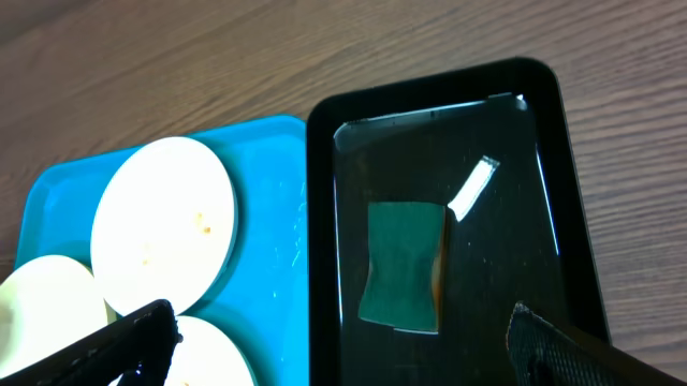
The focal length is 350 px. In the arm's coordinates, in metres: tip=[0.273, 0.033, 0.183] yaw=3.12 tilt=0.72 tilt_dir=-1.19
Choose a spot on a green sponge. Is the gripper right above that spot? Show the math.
Green sponge: pixel (402, 299)
Spot straight below the gripper: (417, 290)
Gap right in the image ≈ -0.011 m
Gap up in the image ≈ -0.007 m
Image right, in the arm's axes = (cos(yaw), sin(yaw)) = (cos(3.12), sin(3.12)) = (-1.000, 0.022)
Image up, in the arm's axes = (-sin(yaw), cos(yaw)) = (-0.022, -1.000)
Move = gap right * image right + gap up * image up = -0.011 * (-1.000, 0.022) + (-0.007) * (-0.022, -1.000) = (0.011, 0.007) m
New position = tip + move = (0.273, 0.033) + (0.011, 0.007) = (0.284, 0.040) m
Length of the move = sqrt(0.011^2 + 0.007^2) = 0.013 m
Lined up (within 0.02 m)? 0.013 < 0.02, so yes
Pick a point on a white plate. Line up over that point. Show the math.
White plate: pixel (165, 214)
Spot straight below the gripper: (417, 290)
Gap right in the image ≈ -0.266 m
Gap up in the image ≈ 0.069 m
Image right, in the arm's axes = (cos(yaw), sin(yaw)) = (cos(3.12), sin(3.12)) = (-1.000, 0.022)
Image up, in the arm's axes = (-sin(yaw), cos(yaw)) = (-0.022, -1.000)
Move = gap right * image right + gap up * image up = -0.266 * (-1.000, 0.022) + 0.069 * (-0.022, -1.000) = (0.264, -0.075) m
New position = tip + move = (0.273, 0.033) + (0.264, -0.075) = (0.537, -0.042) m
Length of the move = sqrt(0.264^2 + (-0.075)^2) = 0.274 m
Lined up already (within 0.02 m)? 0.274 >= 0.02, so no
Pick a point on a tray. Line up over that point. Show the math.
Tray: pixel (253, 303)
Spot straight below the gripper: (417, 290)
Gap right in the image ≈ -0.152 m
Gap up in the image ≈ -0.017 m
Image right, in the arm's axes = (cos(yaw), sin(yaw)) = (cos(3.12), sin(3.12)) = (-1.000, 0.022)
Image up, in the arm's axes = (-sin(yaw), cos(yaw)) = (-0.022, -1.000)
Move = gap right * image right + gap up * image up = -0.152 * (-1.000, 0.022) + (-0.017) * (-0.022, -1.000) = (0.152, 0.014) m
New position = tip + move = (0.273, 0.033) + (0.152, 0.014) = (0.425, 0.047) m
Length of the move = sqrt(0.152^2 + 0.014^2) = 0.153 m
Lined up already (within 0.02 m)? 0.153 >= 0.02, so no
